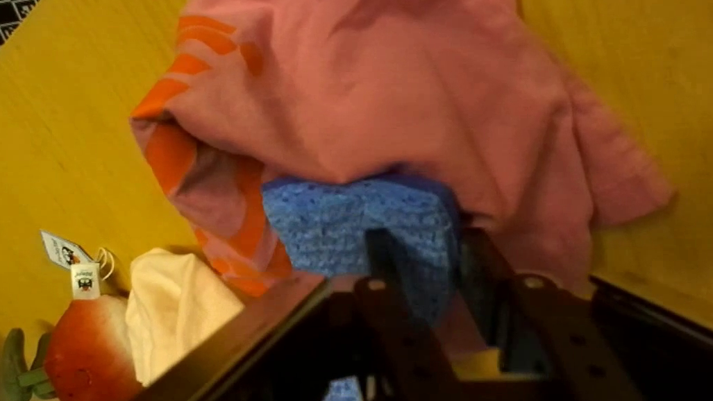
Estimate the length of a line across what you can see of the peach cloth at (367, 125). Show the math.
Real span ≈ 16.8 cm
Edges: (133, 129), (618, 121)
Span in the image = √((618 - 133)² + (129 - 121)²) = 485 px
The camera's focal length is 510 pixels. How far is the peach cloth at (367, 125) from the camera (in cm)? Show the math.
Distance = focal length · real span / span in the image = 510 · 16.8 / 485 = 17.7 cm
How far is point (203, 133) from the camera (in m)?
0.164
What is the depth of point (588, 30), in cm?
17.4
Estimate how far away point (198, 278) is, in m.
0.266
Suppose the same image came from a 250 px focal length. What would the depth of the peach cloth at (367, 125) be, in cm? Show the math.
Distance = focal length · real span / span in the image = 250 · 16.8 / 485 = 8.7 cm
